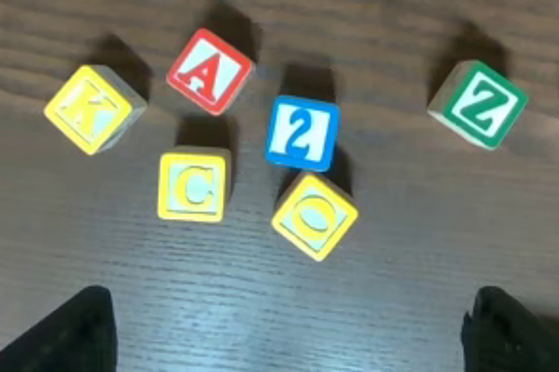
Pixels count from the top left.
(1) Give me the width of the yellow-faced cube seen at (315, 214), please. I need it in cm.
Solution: 3.2
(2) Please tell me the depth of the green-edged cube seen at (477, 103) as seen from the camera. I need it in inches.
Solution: 10.9
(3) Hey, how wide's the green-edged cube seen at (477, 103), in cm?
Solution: 3.5
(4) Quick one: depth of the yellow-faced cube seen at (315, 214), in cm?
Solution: 27.9
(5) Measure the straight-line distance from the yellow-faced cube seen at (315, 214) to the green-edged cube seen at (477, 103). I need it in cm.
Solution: 8.8
